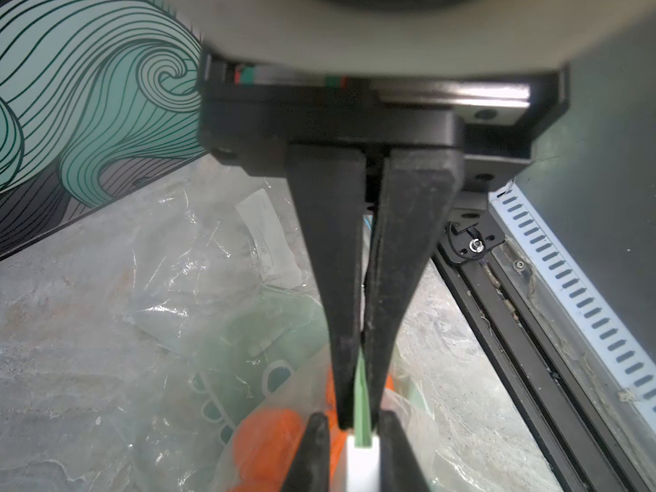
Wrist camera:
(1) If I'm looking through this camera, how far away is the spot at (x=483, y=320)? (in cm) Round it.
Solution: 32 cm
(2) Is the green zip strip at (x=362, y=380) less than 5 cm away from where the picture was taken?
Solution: No
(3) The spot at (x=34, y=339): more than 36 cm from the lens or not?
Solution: Yes
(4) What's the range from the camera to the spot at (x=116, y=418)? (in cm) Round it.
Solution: 40 cm
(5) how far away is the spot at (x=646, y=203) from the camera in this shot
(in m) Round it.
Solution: 0.30 m
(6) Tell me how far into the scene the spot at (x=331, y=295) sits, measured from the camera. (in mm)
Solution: 89 mm
